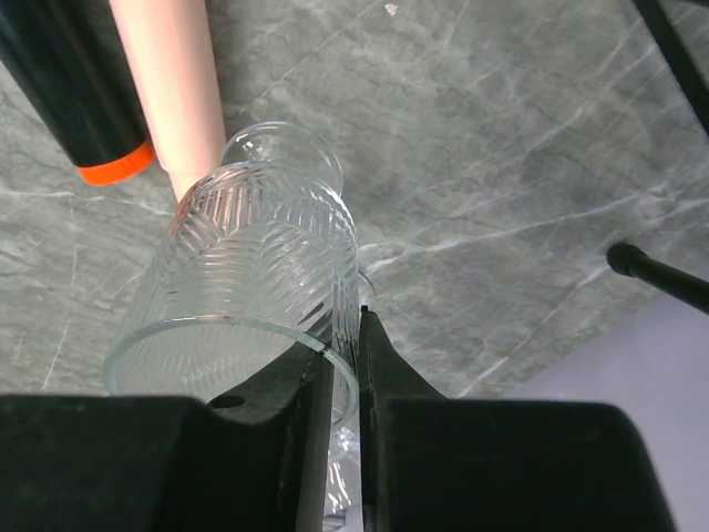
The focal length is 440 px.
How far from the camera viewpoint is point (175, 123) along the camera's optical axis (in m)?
0.176

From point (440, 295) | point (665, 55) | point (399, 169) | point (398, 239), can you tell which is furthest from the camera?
point (440, 295)

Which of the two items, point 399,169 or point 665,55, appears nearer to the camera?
point 665,55

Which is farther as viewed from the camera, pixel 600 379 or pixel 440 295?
pixel 600 379

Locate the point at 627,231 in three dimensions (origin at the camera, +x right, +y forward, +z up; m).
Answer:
(0.162, 0.265, 0.020)

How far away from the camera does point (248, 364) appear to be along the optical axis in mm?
149

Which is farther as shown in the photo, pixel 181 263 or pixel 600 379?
pixel 600 379

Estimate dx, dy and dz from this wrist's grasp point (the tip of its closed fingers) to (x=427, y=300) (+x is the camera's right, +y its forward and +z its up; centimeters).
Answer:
(4.8, 14.3, -0.6)

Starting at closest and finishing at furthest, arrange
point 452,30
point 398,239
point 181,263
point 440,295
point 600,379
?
1. point 181,263
2. point 452,30
3. point 398,239
4. point 440,295
5. point 600,379

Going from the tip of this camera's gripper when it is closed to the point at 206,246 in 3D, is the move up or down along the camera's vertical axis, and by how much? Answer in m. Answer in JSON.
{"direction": "up", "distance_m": 0.023}

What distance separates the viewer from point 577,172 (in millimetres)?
236

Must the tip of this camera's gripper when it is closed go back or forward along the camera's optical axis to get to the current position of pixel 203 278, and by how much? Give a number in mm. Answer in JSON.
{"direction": "back", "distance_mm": 40}

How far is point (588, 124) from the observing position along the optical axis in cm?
21.9

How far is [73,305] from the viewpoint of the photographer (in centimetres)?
27.6

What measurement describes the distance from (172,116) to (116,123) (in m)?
0.027

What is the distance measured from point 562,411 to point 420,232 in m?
0.226

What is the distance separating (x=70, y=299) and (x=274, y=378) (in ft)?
0.822

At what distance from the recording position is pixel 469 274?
0.279 meters

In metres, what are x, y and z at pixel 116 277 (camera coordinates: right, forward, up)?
(-0.150, 0.264, -0.009)

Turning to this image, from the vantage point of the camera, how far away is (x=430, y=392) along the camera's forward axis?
78 millimetres

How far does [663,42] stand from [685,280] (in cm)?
11.0

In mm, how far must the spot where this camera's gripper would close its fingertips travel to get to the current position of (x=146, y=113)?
116

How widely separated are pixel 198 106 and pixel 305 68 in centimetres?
5.1

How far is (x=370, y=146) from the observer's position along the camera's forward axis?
0.220m

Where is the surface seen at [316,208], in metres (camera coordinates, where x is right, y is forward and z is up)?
(-0.015, 0.138, 0.017)

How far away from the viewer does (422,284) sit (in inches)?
11.10

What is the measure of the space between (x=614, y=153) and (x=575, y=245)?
0.202 feet
